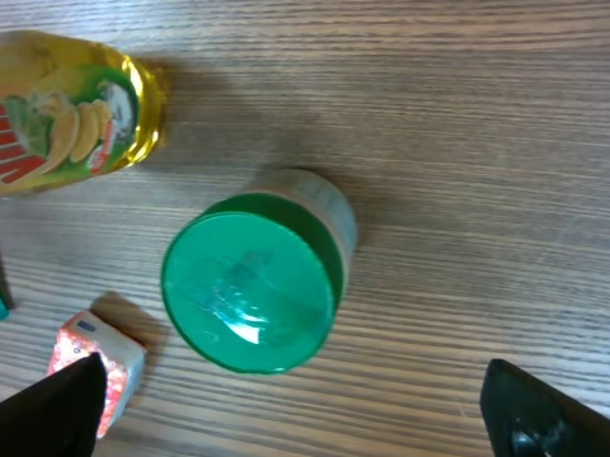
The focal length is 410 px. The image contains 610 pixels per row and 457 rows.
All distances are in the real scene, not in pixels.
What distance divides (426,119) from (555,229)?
8.0 cm

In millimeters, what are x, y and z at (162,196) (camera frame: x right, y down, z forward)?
(-82, -19, 235)

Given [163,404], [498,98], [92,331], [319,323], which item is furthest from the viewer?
[163,404]

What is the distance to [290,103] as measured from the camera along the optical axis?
8.06 inches

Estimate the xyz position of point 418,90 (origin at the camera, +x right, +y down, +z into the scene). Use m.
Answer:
(0.052, -0.064, 0.191)

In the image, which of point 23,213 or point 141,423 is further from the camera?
point 141,423

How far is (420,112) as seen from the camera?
19.4 cm

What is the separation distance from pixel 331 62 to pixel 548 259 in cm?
14.1

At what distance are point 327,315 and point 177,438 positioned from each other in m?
0.22

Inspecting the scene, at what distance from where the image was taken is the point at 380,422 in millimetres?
251

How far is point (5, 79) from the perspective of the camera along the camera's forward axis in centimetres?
13.1

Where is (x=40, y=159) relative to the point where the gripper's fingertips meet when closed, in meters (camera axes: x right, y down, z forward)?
(-0.096, -0.061, 0.056)

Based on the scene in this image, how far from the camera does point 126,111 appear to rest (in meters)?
0.19

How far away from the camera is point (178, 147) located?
0.22m

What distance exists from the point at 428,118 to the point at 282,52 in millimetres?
77

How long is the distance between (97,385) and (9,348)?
283 mm

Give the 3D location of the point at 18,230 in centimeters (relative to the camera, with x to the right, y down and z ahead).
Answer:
(-19.0, 0.1, 26.6)

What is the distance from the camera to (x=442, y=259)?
0.698 ft

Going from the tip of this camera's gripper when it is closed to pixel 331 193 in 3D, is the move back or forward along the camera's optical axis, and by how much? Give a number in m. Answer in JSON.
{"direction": "forward", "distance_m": 0.098}

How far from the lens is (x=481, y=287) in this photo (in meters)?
0.21

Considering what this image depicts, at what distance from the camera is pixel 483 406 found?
0.315 feet

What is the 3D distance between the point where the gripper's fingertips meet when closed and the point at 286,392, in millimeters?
178

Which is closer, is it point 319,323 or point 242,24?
point 319,323

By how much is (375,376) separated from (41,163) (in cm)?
20.1

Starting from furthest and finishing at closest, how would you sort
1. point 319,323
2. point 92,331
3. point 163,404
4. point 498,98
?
point 163,404, point 92,331, point 498,98, point 319,323

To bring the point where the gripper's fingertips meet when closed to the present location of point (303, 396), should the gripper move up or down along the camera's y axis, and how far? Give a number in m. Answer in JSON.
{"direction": "down", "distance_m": 0.071}

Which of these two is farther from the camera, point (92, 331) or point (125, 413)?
point (125, 413)
